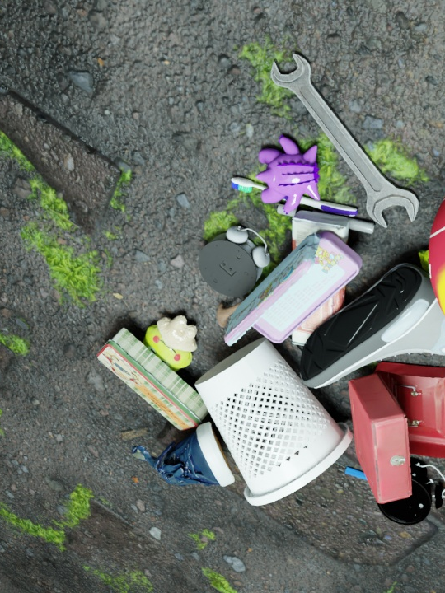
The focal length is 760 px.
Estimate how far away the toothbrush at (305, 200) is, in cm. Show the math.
Edges: (230, 181), (356, 215)
Real span across the line of sight ≈ 18.2 cm
Span in the image = √((356 - 230)² + (215 - 181)²) = 131 px
Distance = focal length · real span / span in the image = 760 · 18.2 / 131 = 105.6 cm
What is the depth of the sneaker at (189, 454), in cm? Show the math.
Edges: (133, 455), (212, 427)
Real span across the line of sight ≈ 13.8 cm
Span in the image = √((212 - 133)² + (455 - 427)²) = 84 px
Distance = focal length · real span / span in the image = 760 · 13.8 / 84 = 124.9 cm
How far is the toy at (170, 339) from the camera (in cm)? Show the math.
Edges: (149, 325), (189, 364)
Real span across the line of sight ≈ 9.2 cm
Span in the image = √((189 - 149)² + (364 - 325)²) = 56 px
Distance = focal length · real span / span in the image = 760 · 9.2 / 56 = 124.9 cm
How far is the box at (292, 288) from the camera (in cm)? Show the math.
Edges: (228, 345), (338, 236)
Real span across the line of sight ≈ 21.2 cm
Span in the image = √((338 - 228)² + (345 - 236)²) = 155 px
Distance = focal length · real span / span in the image = 760 · 21.2 / 155 = 103.9 cm
